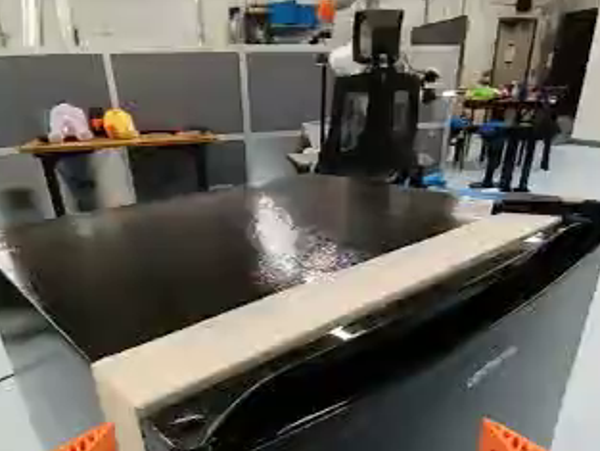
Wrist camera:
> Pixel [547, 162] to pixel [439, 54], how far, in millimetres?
2456 mm.
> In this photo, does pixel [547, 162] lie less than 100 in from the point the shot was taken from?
Nope.
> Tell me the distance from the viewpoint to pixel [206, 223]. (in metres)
0.447 m.
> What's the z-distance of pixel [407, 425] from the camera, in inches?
9.4 in.
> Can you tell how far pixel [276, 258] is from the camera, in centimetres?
34.4 cm.
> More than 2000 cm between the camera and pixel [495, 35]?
Nope.
